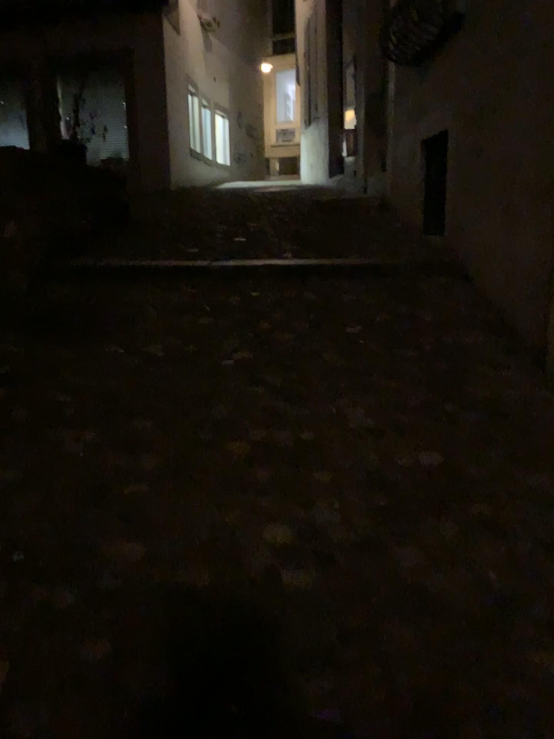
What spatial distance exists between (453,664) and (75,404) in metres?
1.71

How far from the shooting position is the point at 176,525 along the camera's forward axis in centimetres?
185

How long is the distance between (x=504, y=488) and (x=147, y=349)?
5.83 ft

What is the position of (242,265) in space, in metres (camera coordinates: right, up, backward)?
(-0.24, 0.67, -4.34)

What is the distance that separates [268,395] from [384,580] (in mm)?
1089

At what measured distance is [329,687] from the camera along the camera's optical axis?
1.37m

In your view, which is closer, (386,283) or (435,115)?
(386,283)

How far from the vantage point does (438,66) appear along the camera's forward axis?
14.8 ft

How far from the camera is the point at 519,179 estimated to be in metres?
2.94

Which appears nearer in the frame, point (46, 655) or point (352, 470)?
point (46, 655)

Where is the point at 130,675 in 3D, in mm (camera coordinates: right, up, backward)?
(-329, -708, -1387)

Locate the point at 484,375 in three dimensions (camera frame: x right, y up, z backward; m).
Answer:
(0.92, -0.06, -2.70)

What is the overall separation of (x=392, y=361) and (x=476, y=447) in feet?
2.51

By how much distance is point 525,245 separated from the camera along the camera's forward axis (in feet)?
9.50

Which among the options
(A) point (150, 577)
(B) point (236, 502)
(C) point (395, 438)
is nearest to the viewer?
(A) point (150, 577)

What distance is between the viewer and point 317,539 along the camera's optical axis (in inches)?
71.1

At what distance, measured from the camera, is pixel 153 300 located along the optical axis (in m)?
3.70

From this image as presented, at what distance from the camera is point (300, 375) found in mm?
2770

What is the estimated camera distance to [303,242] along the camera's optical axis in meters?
4.88

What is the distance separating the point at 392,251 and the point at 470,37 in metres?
1.46

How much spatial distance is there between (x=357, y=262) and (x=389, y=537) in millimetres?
2814

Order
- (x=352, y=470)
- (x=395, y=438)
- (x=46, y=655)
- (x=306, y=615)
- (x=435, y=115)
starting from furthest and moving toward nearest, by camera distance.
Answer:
(x=435, y=115), (x=395, y=438), (x=352, y=470), (x=306, y=615), (x=46, y=655)
